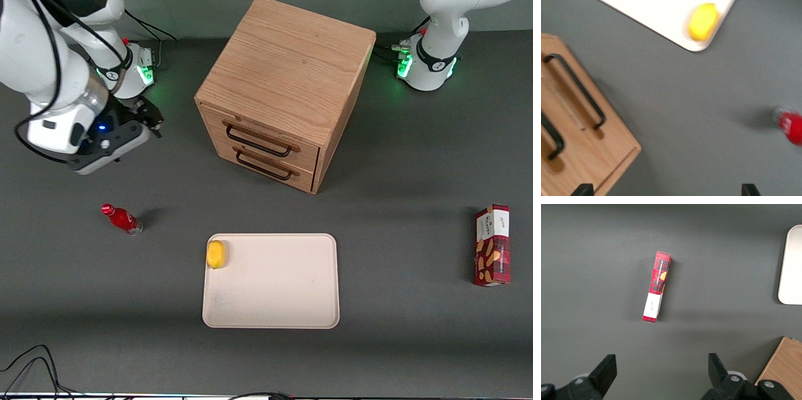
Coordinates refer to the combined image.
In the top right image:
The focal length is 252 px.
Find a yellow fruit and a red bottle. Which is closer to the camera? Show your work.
Yellow fruit: pixel (704, 21), depth ≈ 51.0 cm
Red bottle: pixel (800, 130), depth ≈ 44.1 cm
Compare the depths: 44.1 < 51.0
Closer: red bottle
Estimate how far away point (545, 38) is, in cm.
55.2
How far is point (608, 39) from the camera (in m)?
0.586
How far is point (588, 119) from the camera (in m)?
0.486
